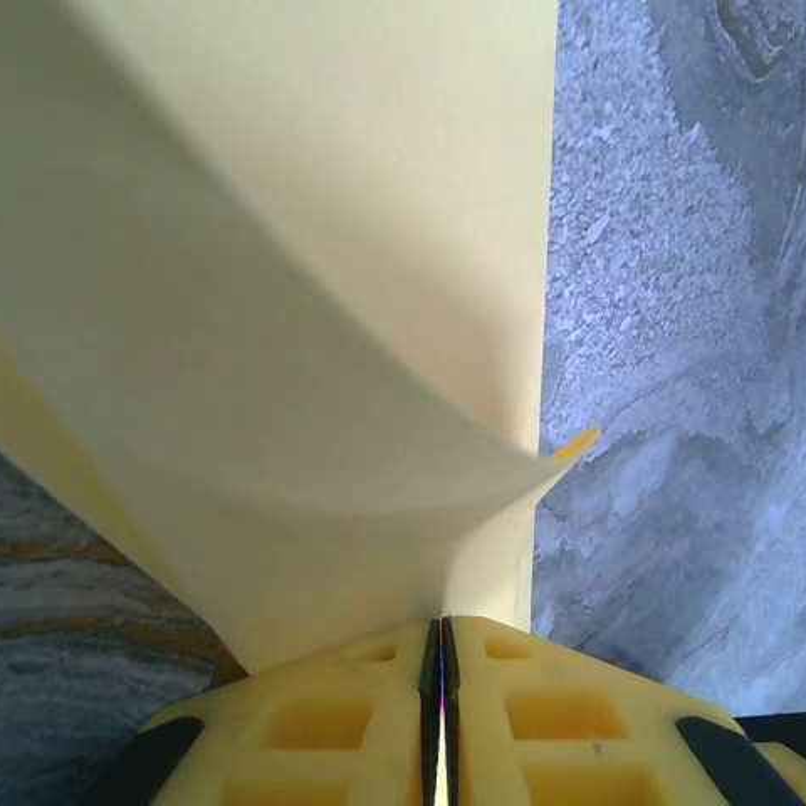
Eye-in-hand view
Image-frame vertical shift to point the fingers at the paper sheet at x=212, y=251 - Up
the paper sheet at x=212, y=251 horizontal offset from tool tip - Left: 1.9 centimetres
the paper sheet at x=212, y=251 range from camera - 5.5 centimetres
